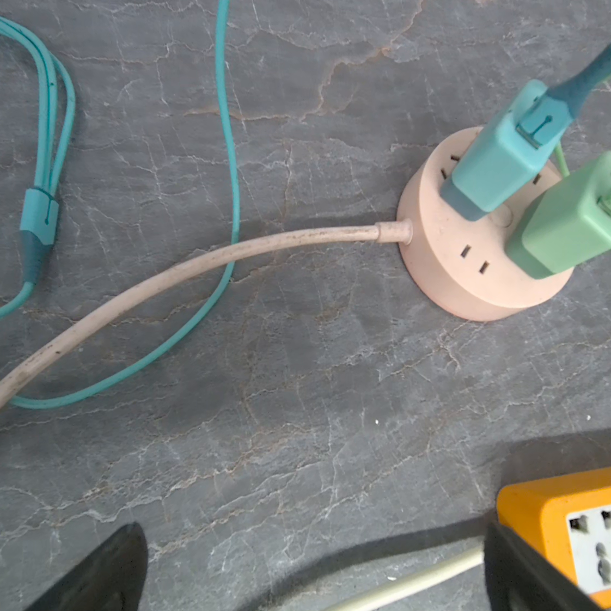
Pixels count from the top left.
- Taking error as where the robot ended minus where it should be, in image x increasing rightward: if it should be at the round pink socket at (464, 266) but ended at the green adapter at (571, 220), is the error negative or positive?
Options: positive | negative
- positive
- To slide the round pink socket at (464, 266) to the nearest side edge of the photo, which way should it move, left or right?
Options: left | right
- right
- Reading the picture as a north-up map, is the round pink socket at (464, 266) further south than the teal adapter at (493, 164)?
Options: yes | no
- yes
- Using screen coordinates where y increases downward, is the dy needed to move a cursor from the round pink socket at (464, 266) to the teal adapter at (493, 164) positive or negative?
Options: positive | negative
- negative
